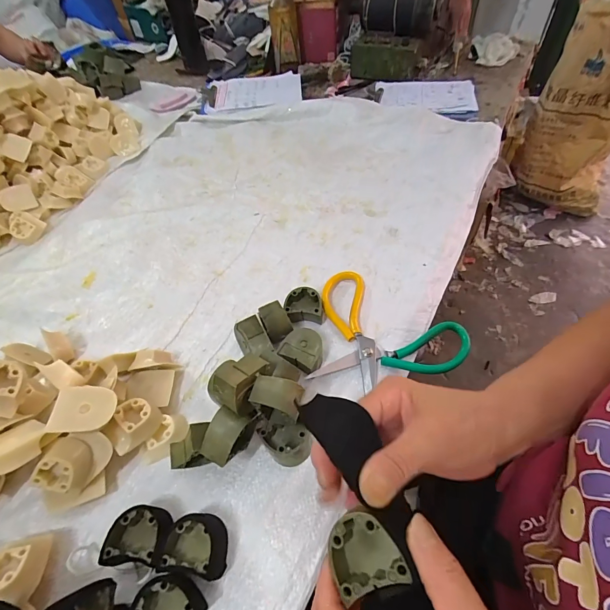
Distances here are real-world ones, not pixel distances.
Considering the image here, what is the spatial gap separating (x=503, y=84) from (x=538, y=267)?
0.808 m

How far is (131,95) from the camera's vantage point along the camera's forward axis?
86.2cm

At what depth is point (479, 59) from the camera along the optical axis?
0.825 metres

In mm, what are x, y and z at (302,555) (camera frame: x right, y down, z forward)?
(-2, 206, 288)

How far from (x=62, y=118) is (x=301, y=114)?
44.7cm

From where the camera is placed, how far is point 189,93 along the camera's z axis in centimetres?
82.3

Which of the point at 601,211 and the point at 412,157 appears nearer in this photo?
the point at 412,157

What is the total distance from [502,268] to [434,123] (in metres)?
0.883

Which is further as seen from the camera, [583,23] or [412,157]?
[583,23]

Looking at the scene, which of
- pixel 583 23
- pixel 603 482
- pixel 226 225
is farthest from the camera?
pixel 583 23

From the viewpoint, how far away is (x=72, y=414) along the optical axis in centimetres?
30.0

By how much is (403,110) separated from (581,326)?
0.557 meters

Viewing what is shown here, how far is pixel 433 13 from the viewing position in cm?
72.5

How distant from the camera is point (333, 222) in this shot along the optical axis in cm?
53.4

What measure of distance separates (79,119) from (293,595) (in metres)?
0.829

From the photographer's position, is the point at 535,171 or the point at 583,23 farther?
the point at 535,171

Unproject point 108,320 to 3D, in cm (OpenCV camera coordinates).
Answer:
(-24.6, 1.9, 43.9)

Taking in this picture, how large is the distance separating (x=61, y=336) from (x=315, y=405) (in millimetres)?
321

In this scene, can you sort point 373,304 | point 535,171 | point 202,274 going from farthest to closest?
1. point 535,171
2. point 202,274
3. point 373,304

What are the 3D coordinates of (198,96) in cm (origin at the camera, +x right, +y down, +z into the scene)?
(-24.1, -47.2, 79.3)

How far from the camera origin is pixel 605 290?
1.226 metres

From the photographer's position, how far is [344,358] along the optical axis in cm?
38.8

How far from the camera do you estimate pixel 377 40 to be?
752 mm
